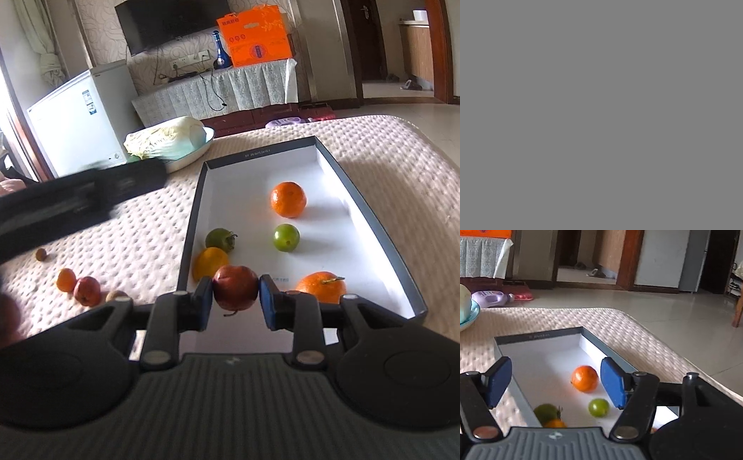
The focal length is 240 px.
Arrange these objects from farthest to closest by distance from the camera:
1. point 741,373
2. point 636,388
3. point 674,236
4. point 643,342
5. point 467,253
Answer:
point 674,236, point 741,373, point 467,253, point 643,342, point 636,388

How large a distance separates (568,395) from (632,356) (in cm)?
18.9

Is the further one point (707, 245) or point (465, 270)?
point (707, 245)

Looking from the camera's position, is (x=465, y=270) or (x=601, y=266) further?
(x=601, y=266)

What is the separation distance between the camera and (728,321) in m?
2.64

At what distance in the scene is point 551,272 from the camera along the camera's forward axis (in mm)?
2230

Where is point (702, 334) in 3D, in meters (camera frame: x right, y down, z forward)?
(0.973, -0.072, 2.135)

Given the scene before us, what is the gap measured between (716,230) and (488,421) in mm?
4703

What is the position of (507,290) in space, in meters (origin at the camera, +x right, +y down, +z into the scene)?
(-0.789, -0.460, 1.856)

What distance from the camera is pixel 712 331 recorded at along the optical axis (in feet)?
7.34

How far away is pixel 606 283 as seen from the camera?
2932 millimetres

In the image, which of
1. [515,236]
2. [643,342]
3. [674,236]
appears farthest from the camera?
[674,236]

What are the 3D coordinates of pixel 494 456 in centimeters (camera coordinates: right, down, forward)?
(-2.4, 2.8, 4.9)

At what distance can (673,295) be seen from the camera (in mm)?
3179

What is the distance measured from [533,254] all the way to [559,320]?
174.9 centimetres

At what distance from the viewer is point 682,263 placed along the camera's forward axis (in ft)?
9.96

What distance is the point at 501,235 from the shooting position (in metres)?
1.48

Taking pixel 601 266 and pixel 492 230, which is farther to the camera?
pixel 601 266

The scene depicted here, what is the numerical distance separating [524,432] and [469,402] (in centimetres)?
2.9

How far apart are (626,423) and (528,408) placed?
201 millimetres

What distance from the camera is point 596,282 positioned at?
2.82 m

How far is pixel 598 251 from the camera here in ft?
11.50

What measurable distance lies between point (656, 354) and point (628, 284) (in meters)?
2.40
